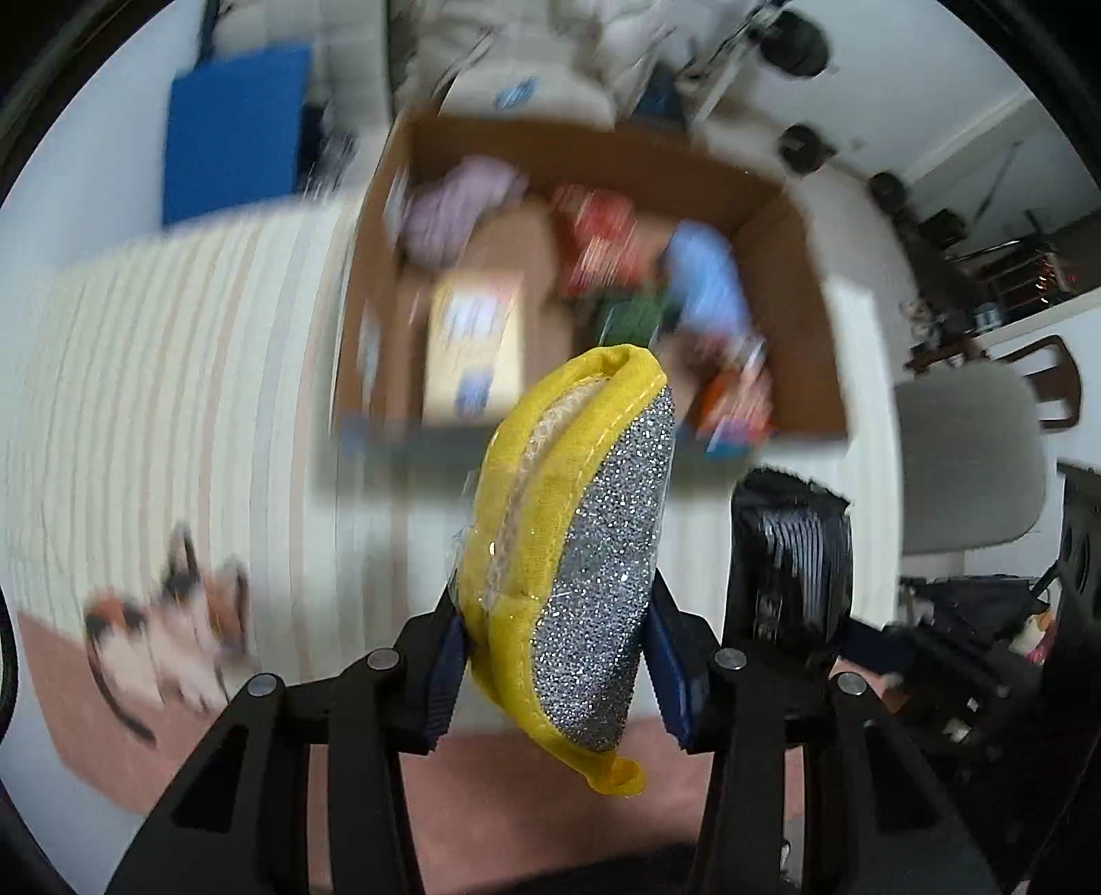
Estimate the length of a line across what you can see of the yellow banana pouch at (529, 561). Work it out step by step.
True span ≈ 4.5 cm
Endpoints: (459, 556), (653, 572)
Apparent span = sqrt((653 - 459)^2 + (572 - 556)^2) = 195 px
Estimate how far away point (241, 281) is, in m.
0.288
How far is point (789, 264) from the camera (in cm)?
29.2
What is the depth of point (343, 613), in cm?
28.2
